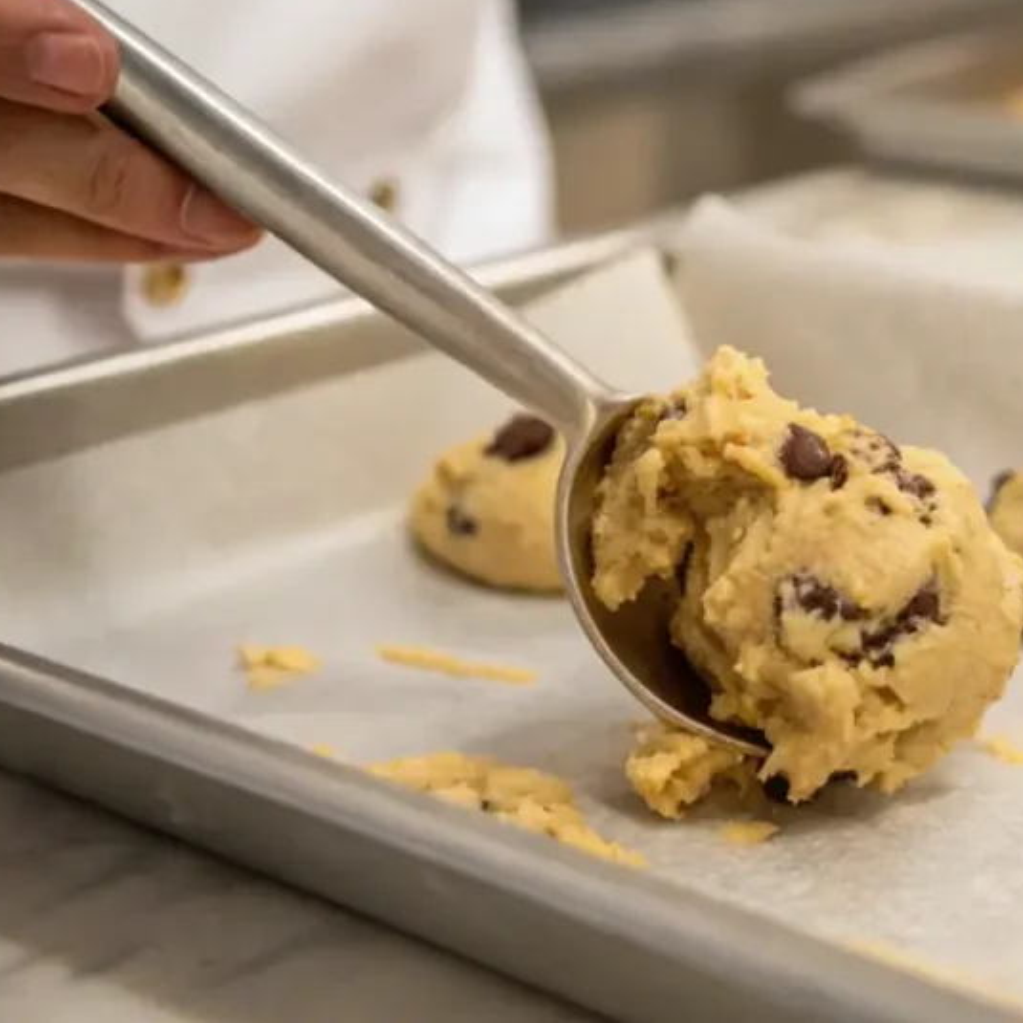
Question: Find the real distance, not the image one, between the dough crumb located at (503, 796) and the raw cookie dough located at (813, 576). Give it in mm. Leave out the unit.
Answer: 51

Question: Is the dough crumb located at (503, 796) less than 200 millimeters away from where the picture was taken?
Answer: No.

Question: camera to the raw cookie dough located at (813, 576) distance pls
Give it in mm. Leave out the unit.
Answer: 376

